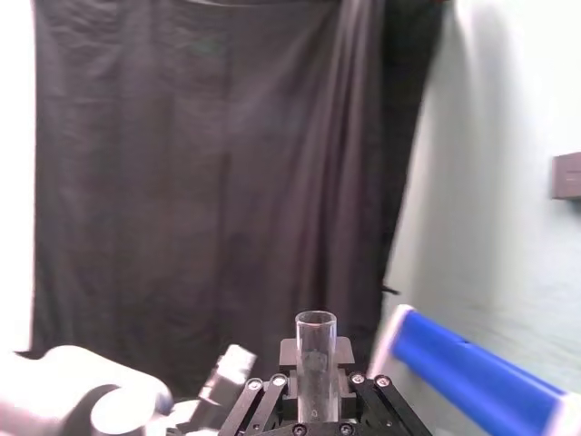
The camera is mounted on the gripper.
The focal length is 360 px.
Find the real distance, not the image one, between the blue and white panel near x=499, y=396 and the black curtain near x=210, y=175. 1.060 m
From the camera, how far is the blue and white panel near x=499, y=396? Somewhere near 0.346 m.
